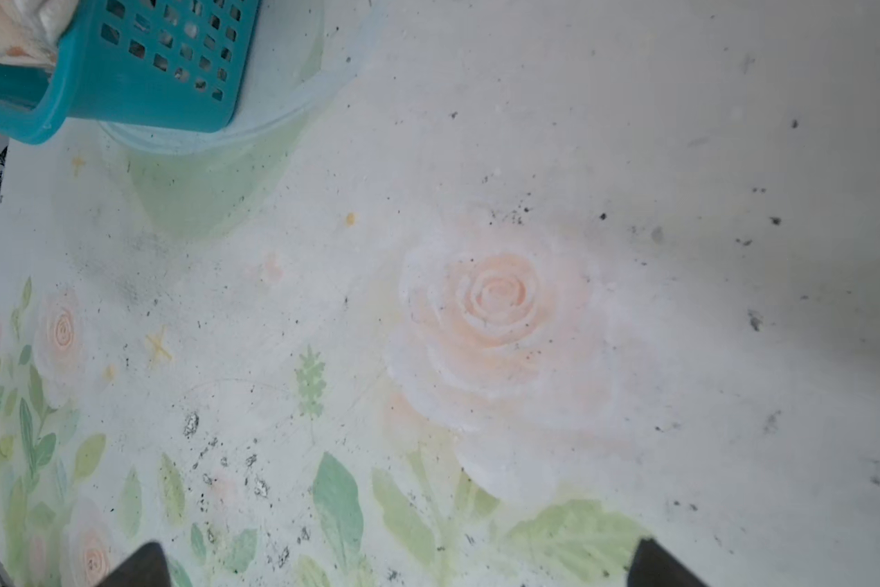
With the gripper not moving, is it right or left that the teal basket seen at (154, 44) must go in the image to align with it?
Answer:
Right.
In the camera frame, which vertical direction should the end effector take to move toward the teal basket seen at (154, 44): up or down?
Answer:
Up.
